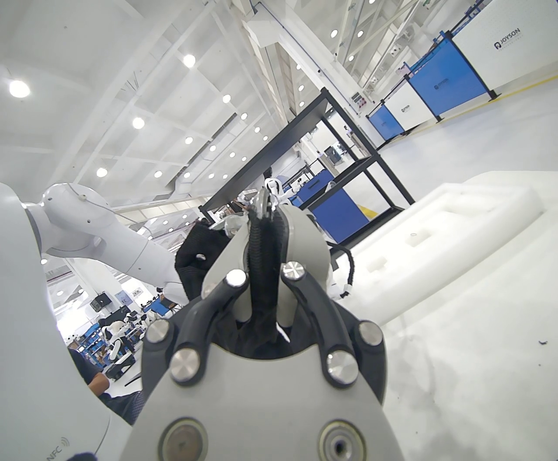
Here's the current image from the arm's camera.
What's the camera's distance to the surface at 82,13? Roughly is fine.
2.19 meters
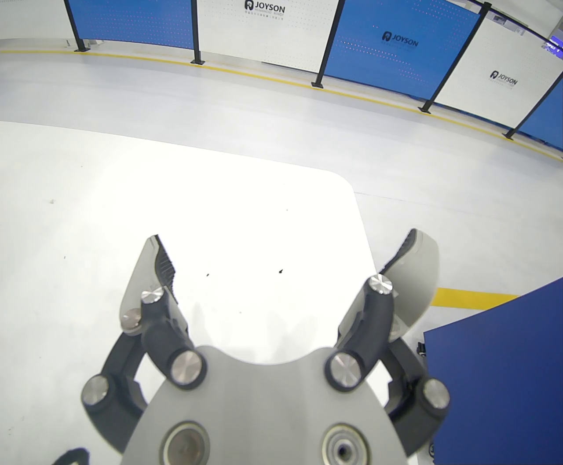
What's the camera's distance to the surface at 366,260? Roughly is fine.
0.31 meters
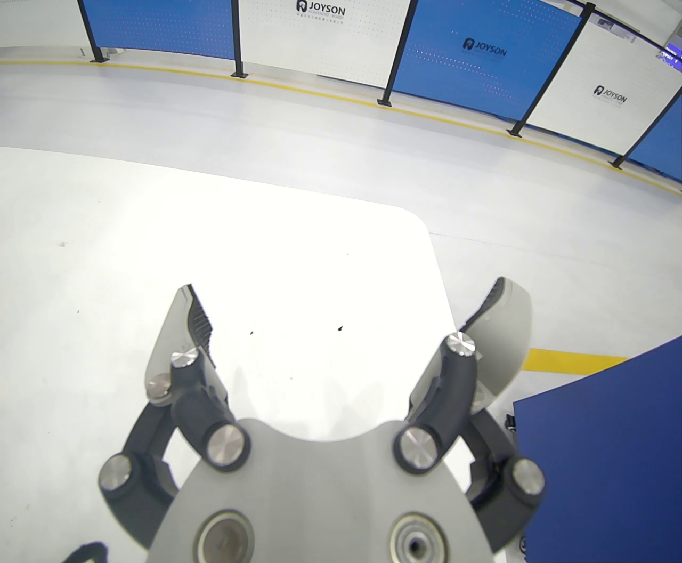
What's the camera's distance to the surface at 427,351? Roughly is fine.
0.28 meters
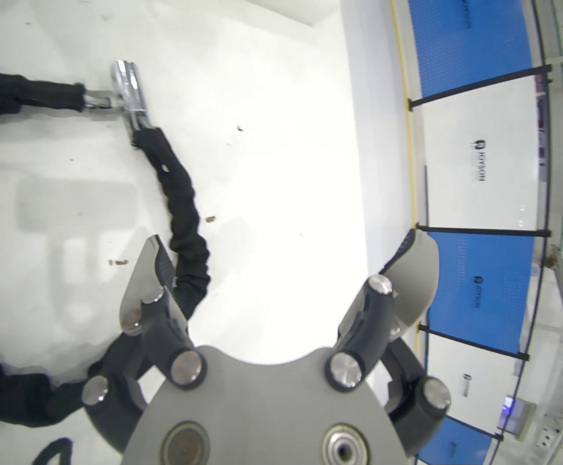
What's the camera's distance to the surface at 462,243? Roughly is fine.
2.15 meters
